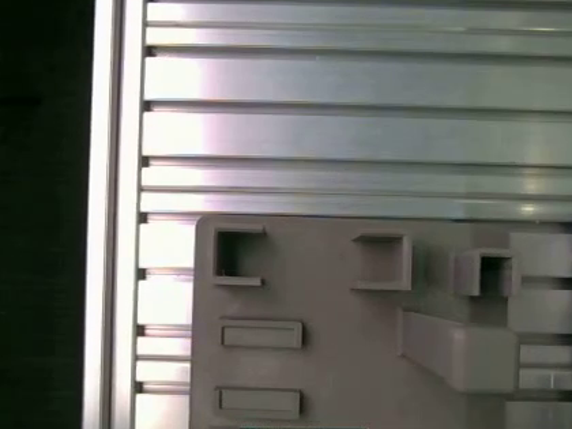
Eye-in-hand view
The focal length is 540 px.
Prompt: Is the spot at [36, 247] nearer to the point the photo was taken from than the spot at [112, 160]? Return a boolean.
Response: false

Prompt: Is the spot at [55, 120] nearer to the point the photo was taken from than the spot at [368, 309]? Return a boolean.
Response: false

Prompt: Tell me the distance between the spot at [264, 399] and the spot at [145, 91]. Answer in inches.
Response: roughly 9.1 in

